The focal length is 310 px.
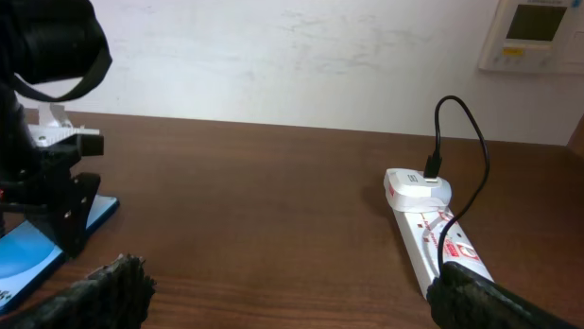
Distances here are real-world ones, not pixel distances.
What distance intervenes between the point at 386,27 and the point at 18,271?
23.29 inches

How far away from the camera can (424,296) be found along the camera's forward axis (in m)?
0.290

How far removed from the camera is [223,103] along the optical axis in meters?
0.610

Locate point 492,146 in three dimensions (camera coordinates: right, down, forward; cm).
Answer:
(40.2, -3.7, 60.7)

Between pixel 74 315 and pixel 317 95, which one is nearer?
pixel 74 315

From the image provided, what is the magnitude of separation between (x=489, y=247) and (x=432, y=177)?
10.3 centimetres

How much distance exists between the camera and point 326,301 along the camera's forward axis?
281 millimetres

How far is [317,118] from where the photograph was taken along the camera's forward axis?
0.621 meters

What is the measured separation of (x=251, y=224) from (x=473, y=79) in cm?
50.1

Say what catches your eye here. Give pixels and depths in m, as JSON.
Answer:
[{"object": "table", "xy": [267, 200], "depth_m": 0.407}]

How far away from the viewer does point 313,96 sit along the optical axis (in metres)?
0.599

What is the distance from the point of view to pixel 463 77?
22.56 inches

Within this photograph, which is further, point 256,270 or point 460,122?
point 460,122

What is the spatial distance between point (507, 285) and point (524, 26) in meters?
0.453

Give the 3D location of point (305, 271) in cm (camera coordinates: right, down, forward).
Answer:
(1.4, 10.8, 30.9)

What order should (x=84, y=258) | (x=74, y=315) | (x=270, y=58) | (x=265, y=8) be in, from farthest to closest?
(x=270, y=58)
(x=265, y=8)
(x=84, y=258)
(x=74, y=315)

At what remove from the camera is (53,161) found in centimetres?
25.6

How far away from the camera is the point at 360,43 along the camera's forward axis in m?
0.549
